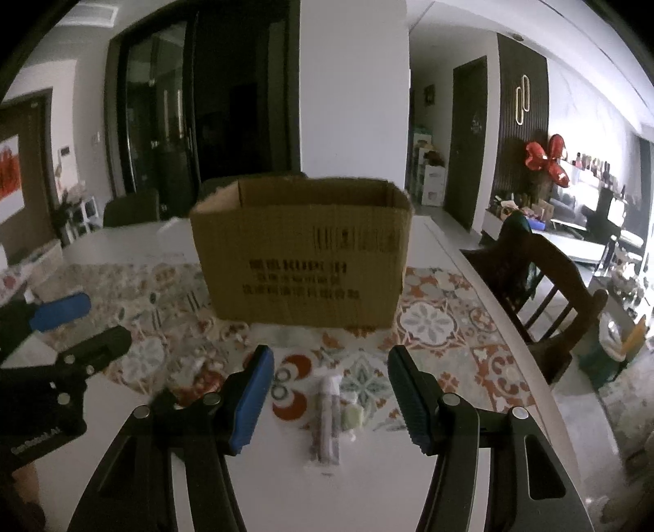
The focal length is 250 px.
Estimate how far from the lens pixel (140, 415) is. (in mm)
59
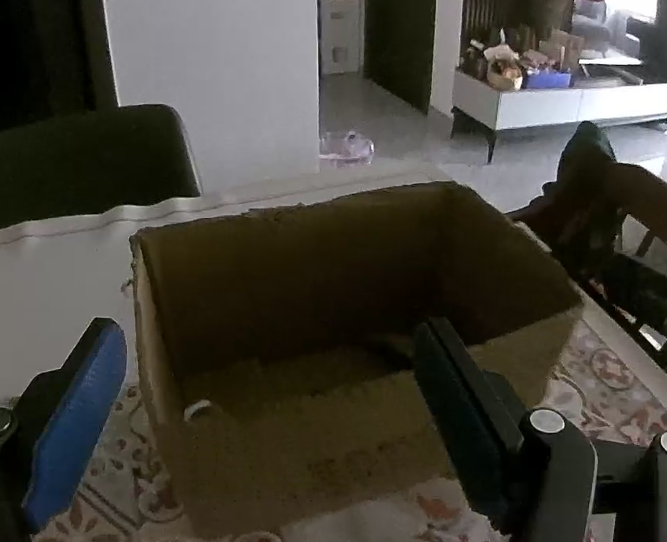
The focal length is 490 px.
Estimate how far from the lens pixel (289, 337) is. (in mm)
378
